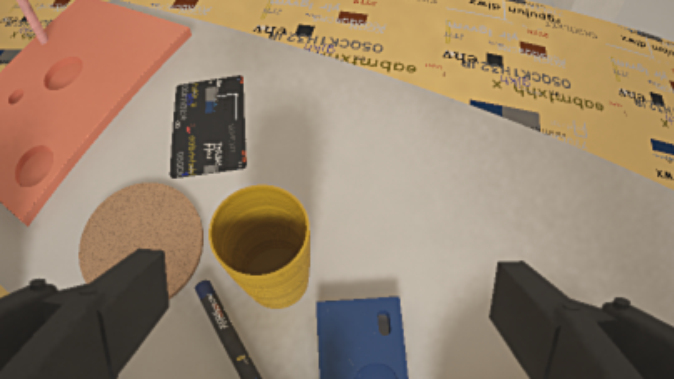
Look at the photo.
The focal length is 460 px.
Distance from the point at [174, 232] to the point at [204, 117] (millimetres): 93
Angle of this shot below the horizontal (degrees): 61
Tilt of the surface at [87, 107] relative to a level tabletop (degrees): 0
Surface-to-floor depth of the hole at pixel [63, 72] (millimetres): 8
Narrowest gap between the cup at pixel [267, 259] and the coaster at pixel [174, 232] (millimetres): 31
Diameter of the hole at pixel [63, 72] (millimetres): 40
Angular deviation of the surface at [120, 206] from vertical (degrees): 90
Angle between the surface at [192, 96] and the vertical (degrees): 90
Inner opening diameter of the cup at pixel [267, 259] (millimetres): 43
